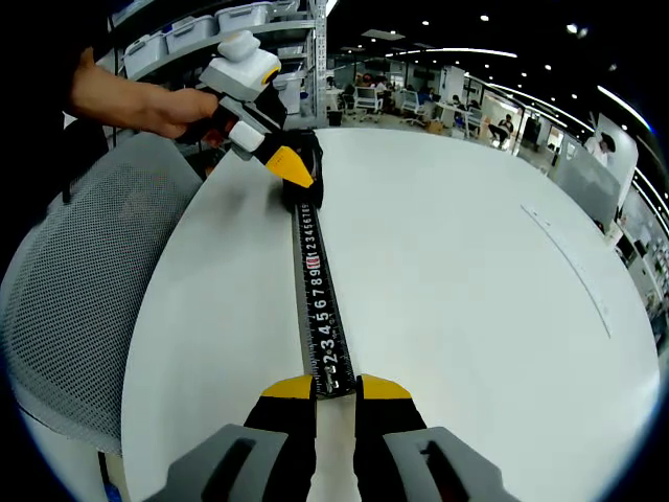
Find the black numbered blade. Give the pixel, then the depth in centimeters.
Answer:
(317, 303), 14.2 centimeters

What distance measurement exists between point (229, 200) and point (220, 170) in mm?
138

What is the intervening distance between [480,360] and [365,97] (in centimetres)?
450.9

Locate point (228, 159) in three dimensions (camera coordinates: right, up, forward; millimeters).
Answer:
(-229, 221, 382)

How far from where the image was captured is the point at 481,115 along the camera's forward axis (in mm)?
3200

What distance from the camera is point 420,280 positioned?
0.179 meters

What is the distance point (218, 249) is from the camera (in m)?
0.199

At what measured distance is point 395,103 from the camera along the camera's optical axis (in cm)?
374.3

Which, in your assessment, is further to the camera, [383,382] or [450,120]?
[450,120]

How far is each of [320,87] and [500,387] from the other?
1130mm

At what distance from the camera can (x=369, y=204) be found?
25.4cm

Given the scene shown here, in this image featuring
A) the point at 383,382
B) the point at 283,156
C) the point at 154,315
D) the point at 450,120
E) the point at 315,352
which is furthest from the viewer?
the point at 450,120

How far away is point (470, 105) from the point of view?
327.4cm

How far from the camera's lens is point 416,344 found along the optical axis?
142 millimetres

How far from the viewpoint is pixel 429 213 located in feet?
0.813

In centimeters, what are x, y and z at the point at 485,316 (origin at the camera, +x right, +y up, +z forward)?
(12.6, -4.3, 15.6)

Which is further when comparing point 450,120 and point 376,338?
point 450,120

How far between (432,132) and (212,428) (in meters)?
4.595
